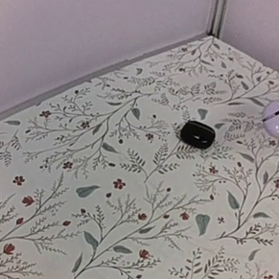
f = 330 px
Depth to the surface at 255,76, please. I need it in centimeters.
The camera is 69 centimeters from the surface at 255,76.
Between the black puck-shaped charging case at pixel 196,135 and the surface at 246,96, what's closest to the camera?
Pretty sure it's the black puck-shaped charging case at pixel 196,135.
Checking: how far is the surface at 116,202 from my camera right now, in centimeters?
Looks like 43 centimeters.
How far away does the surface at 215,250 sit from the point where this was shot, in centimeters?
About 38 centimeters.
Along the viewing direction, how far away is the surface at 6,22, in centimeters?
Estimated at 47 centimeters.
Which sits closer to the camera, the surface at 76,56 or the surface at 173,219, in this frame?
Looks like the surface at 173,219.
